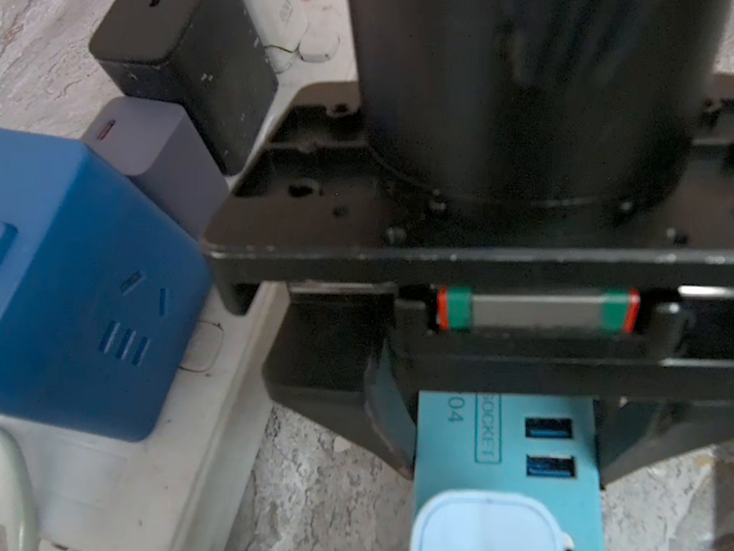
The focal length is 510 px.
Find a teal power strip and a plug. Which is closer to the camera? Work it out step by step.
Teal power strip: at (494, 442), depth ≈ 12.9 cm
Plug: at (4, 286), depth ≈ 10.5 cm
Depths: 10.5 < 12.9
Closer to the camera: plug
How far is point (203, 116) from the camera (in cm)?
16.2
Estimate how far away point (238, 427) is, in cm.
15.8
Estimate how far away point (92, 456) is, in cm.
15.1
